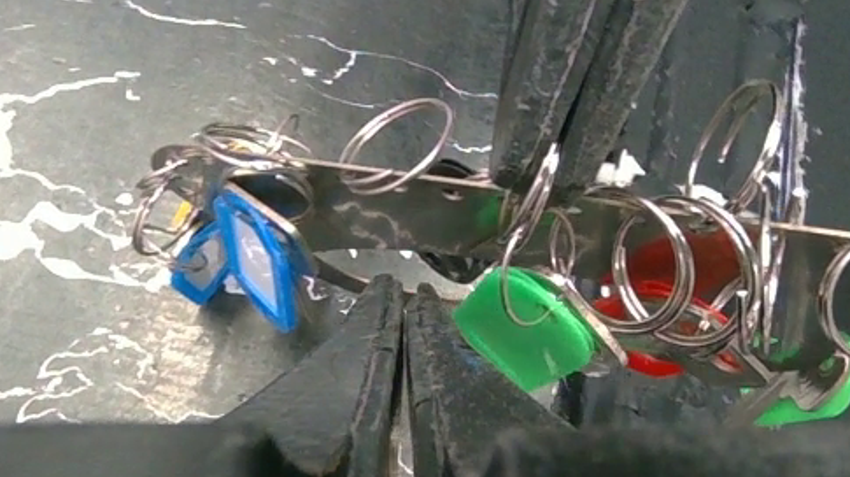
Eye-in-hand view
(1) Which half of the frame is the worse place to drop a tool that must not touch the blue tag @ [197, 288], right or left?
Solution: Left.
(2) If the blue tag @ [197, 288] and the green key tag @ [538, 353] traded places in a tray, with the green key tag @ [538, 353] moving to where the blue tag @ [197, 288] is, which way in the image would the green key tag @ [538, 353] move, right or left?
Solution: Left.
(3) Which would a tape measure from the camera show a smaller reading for, the green key tag @ [538, 353] or the blue tag @ [197, 288]?
Solution: The green key tag.
(4) If a flash went off at the camera, which object would its light reach first, the green key tag @ [538, 353] or the blue tag @ [197, 288]?
Solution: The green key tag.
